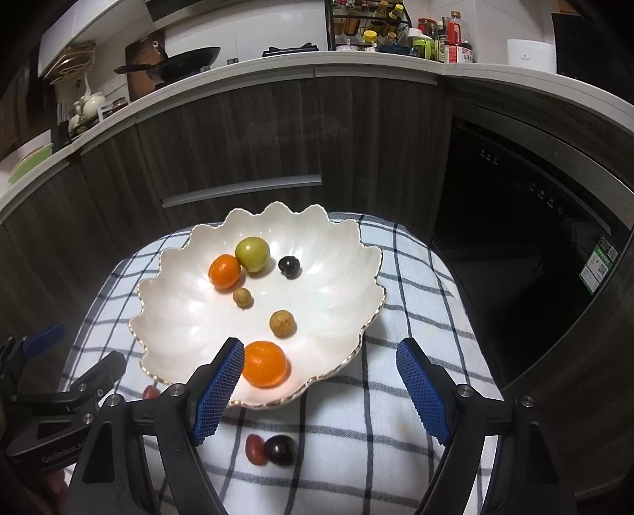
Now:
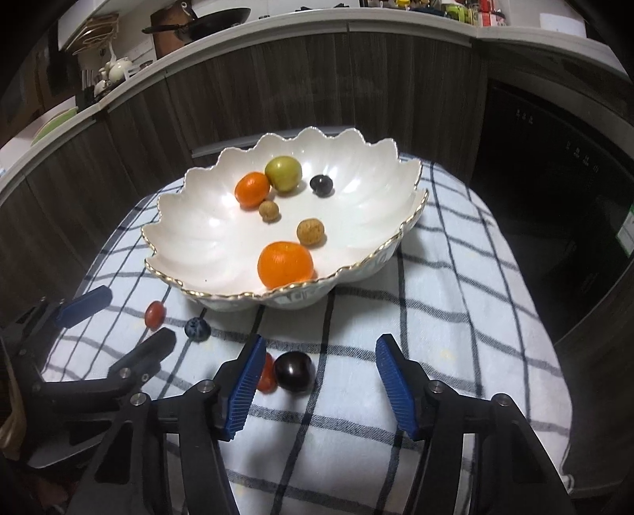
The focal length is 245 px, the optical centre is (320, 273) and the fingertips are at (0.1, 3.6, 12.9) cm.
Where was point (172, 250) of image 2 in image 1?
[158, 341]
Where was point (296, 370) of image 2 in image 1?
[281, 450]
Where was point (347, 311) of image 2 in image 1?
[318, 395]
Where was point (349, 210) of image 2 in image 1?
[315, 292]
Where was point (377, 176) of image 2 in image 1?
[340, 259]
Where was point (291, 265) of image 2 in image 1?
[268, 368]
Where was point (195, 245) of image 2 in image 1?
[177, 331]
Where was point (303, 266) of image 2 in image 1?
[278, 367]
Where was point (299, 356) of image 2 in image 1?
[283, 439]
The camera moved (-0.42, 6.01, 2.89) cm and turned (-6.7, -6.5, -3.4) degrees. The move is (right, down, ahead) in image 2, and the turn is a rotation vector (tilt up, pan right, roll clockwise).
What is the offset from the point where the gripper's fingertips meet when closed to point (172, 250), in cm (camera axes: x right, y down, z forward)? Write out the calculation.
Same point in image 1: (158, 341)
Lens distortion: too large to triangulate
Estimated depth ≈ 20.9 cm
Right of the camera ≈ -14.6 cm
Down from the camera ≈ -2.2 cm
From the fingertips = (right, down, depth) − fingertips = (-14.6, -2.2, 20.9) − (0.1, 3.6, 12.9) = (-14.7, -5.8, 8.0) cm
Is that point where the fingertips would close? no
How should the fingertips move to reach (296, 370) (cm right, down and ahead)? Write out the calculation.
Same point in image 1: (281, 450)
Lens distortion: too large to triangulate
Estimated depth ≈ 14.4 cm
Right of the camera ≈ -1.5 cm
Down from the camera ≈ 6.1 cm
From the fingertips = (right, down, depth) − fingertips = (-1.5, 6.1, 14.4) − (0.1, 3.6, 12.9) = (-1.6, 2.5, 1.5) cm
Is that point where the fingertips would close? no
